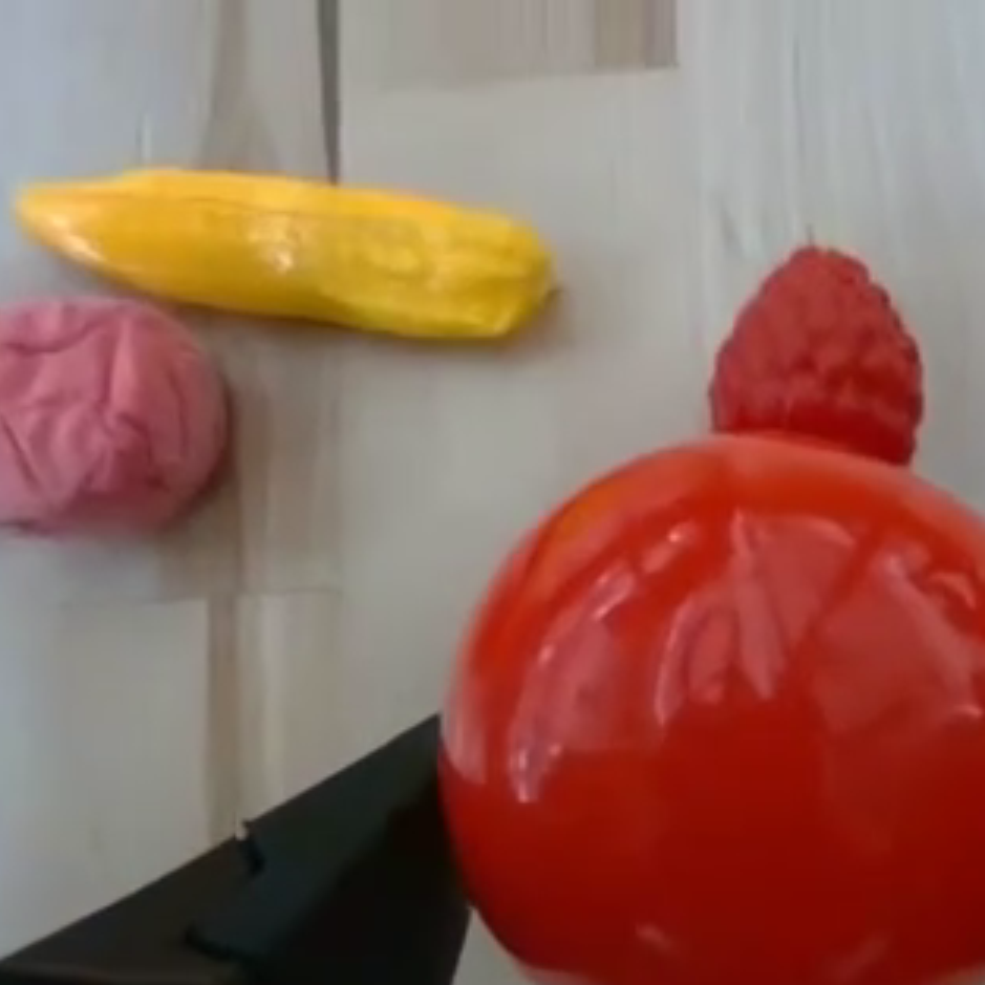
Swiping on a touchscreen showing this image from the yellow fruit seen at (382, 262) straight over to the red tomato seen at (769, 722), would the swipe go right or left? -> Right.
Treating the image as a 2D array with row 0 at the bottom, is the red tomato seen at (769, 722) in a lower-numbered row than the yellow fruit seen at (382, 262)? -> Yes.
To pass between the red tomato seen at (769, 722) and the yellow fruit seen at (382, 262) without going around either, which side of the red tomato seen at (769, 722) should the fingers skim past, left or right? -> Left.
